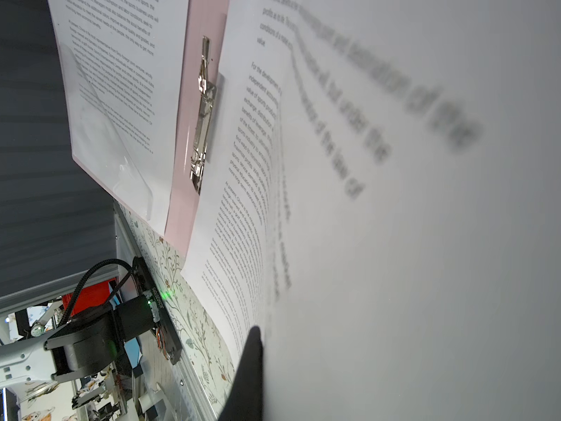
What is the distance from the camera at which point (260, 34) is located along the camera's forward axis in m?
0.129

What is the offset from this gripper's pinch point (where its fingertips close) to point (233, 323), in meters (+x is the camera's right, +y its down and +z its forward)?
(-0.040, 0.057, 0.140)

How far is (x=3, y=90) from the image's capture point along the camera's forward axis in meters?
0.345

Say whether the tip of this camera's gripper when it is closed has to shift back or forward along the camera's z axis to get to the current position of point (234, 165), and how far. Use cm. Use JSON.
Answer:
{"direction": "forward", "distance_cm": 8.2}

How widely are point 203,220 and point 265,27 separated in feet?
0.536

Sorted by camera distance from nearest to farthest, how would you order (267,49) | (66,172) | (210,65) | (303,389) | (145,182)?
(303,389), (267,49), (210,65), (145,182), (66,172)

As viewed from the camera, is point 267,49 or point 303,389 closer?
point 303,389

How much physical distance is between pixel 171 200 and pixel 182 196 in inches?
0.96

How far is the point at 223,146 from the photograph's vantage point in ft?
0.587

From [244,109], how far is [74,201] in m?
0.595

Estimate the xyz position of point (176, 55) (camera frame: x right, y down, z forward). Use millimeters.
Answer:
(-86, -121, 188)

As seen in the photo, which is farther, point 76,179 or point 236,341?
point 76,179

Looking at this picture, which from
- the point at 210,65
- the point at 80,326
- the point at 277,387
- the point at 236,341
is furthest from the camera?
the point at 80,326

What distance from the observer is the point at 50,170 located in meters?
0.455

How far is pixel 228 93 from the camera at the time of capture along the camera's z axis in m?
0.159

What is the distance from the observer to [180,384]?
433 millimetres

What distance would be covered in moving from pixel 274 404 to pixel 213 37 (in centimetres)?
19.3

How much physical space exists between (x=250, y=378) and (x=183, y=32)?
0.708ft

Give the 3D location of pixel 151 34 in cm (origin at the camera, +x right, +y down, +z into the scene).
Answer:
(-11.1, -14.2, 19.3)

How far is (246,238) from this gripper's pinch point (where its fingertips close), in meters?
0.099

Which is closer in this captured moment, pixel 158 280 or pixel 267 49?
pixel 267 49

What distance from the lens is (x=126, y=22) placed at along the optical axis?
7.94 inches

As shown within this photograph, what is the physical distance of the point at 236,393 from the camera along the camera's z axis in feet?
0.206

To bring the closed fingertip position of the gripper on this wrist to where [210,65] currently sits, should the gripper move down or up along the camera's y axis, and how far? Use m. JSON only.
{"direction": "up", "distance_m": 0.146}

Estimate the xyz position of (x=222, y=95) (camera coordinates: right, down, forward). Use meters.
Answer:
(-0.042, -0.077, 0.164)

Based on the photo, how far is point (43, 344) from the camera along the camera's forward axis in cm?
32.9

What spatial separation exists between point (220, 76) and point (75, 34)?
0.225 m
